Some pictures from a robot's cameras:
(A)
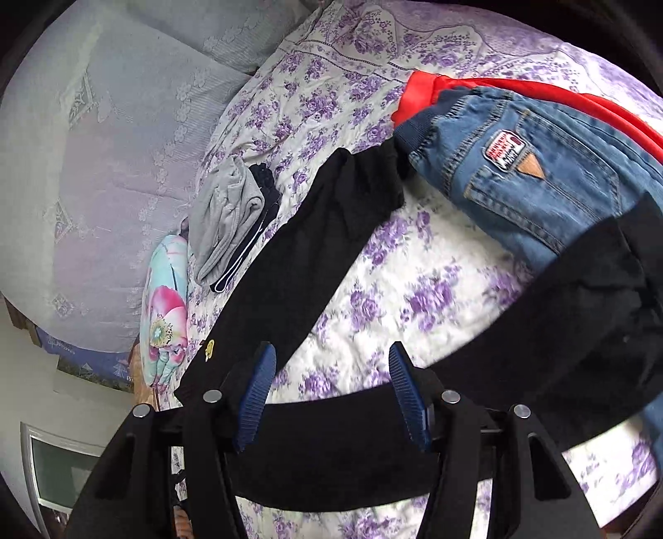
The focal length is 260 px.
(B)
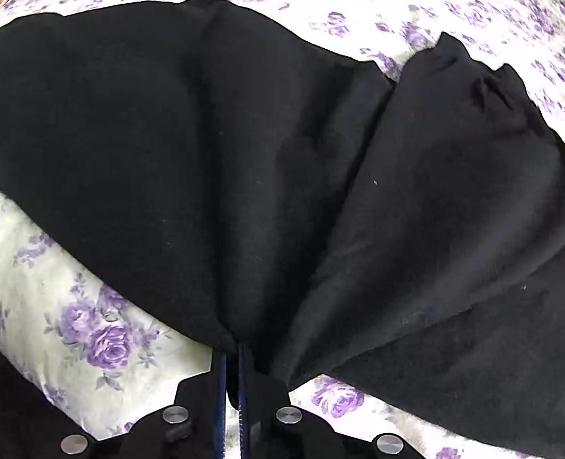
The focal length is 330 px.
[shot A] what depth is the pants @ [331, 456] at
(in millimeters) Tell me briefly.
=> 212 mm.
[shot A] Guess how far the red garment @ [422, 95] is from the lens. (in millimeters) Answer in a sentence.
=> The camera is 223 mm from the red garment @ [422, 95].
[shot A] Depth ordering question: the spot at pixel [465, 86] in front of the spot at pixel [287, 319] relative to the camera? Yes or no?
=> yes
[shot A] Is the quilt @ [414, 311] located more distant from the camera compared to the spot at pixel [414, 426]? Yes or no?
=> yes
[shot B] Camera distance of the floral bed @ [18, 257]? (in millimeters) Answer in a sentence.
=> It's roughly 135 mm from the lens.
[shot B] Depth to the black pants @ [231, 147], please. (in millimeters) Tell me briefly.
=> 150 mm.
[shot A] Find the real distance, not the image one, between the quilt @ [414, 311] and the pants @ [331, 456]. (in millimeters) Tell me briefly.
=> About 165 mm apart.
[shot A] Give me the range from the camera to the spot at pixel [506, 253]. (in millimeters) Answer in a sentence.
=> It's 167 mm away.
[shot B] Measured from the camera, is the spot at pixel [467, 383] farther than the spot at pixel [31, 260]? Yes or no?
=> no
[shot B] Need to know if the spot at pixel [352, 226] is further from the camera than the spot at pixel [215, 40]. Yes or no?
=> no
